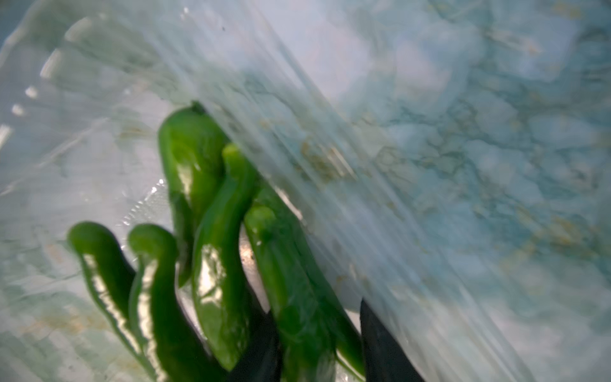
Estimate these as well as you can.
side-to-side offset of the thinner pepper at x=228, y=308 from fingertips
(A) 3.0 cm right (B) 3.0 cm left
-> (B)
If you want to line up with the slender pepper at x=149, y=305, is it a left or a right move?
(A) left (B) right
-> (A)
